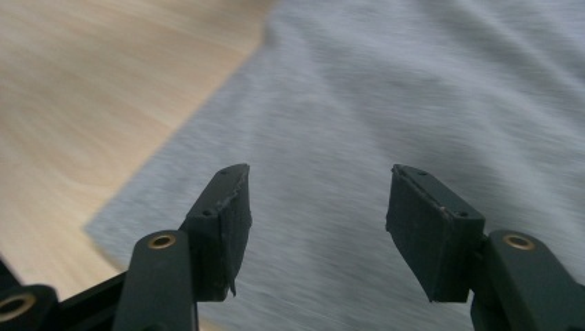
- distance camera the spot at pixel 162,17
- roughly 274 mm
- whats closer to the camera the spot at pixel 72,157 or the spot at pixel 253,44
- the spot at pixel 72,157
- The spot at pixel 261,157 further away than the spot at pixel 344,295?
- yes
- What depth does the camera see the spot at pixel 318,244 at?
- roughly 145 mm
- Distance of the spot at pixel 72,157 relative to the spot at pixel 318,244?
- roughly 170 mm
